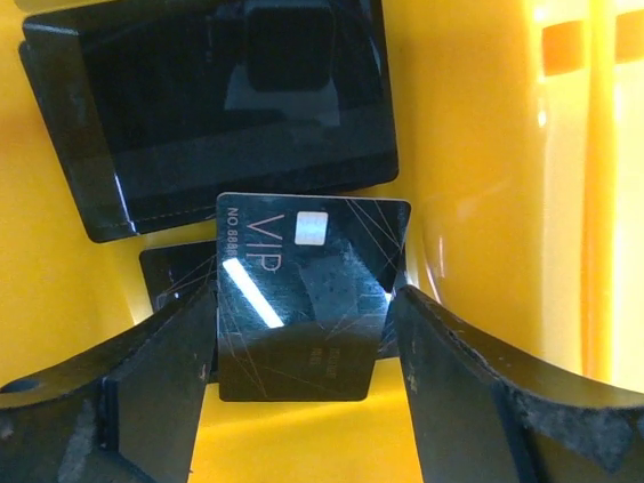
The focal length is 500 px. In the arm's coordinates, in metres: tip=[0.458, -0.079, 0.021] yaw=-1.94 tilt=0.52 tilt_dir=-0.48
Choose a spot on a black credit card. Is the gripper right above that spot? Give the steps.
Black credit card: pixel (310, 248)
Going straight down, the gripper lands at: (303, 294)
Offset right in the image ~ 0.002 m
Offset up in the image ~ 0.016 m
Image right, in the arm's axes = (cos(yaw), sin(yaw)) = (cos(-1.94), sin(-1.94)) = (-0.361, -0.933)
Image up, in the arm's axes = (-sin(yaw), cos(yaw)) = (0.933, -0.361)
Move = offset right * image right + offset up * image up = 0.002 * (-0.361, -0.933) + 0.016 * (0.933, -0.361) = (0.014, -0.008) m
Target = tip + move = (0.458, -0.079) + (0.014, -0.008) = (0.472, -0.087) m
Length of the move = sqrt(0.014**2 + (-0.008)**2) = 0.016 m
Lined up (within 0.02 m)? 0.016 < 0.02, so yes
